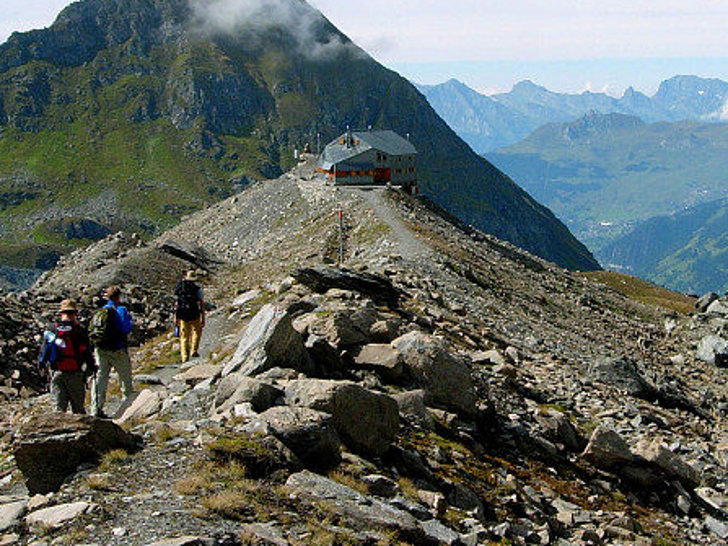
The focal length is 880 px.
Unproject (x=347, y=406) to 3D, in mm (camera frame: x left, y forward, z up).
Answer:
(276, 17489, -2591)

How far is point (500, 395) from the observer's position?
26.1 meters

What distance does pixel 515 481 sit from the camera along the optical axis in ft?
63.1

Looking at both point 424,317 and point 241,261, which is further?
point 241,261

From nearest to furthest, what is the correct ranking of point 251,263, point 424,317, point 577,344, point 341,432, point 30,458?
point 30,458
point 341,432
point 424,317
point 577,344
point 251,263

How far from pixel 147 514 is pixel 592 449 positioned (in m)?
13.2

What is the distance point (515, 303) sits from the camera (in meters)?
48.5

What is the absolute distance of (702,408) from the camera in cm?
3832

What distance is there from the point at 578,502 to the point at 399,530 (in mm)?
7140

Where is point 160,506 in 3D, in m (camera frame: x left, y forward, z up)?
(2.85, 13.27, -3.31)

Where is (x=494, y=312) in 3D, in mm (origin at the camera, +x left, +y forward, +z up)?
(-6260, 41668, -1879)

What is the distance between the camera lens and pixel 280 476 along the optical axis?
49.5 ft

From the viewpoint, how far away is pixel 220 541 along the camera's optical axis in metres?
12.0

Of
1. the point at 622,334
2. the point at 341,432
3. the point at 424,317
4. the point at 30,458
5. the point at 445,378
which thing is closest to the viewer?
the point at 30,458

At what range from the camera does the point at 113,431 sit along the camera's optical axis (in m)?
15.6

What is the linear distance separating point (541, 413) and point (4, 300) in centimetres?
2942

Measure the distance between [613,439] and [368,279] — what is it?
580 inches

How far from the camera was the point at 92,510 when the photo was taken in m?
13.1

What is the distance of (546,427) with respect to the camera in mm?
23591

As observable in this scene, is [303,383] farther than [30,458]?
Yes

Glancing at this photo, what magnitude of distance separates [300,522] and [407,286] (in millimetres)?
27339

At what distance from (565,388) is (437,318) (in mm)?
6054

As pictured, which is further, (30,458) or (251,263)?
(251,263)
